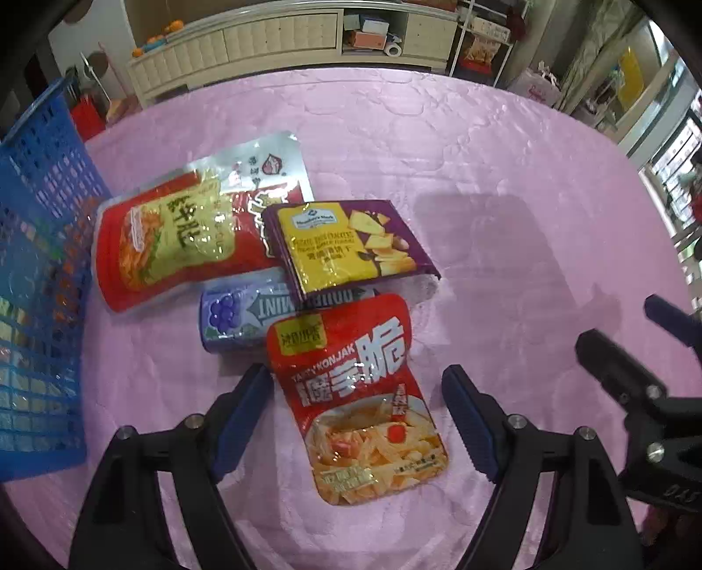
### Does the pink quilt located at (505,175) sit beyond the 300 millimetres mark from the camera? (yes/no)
no

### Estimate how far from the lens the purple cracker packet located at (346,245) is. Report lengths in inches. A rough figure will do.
I'd say 4 inches.

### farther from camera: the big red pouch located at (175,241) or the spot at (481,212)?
That's the spot at (481,212).

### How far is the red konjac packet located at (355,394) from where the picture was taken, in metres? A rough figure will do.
0.10 metres, roughly.

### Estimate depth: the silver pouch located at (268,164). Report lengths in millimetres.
It's about 125 millimetres away.

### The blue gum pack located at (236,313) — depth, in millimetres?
Its depth is about 101 millimetres.

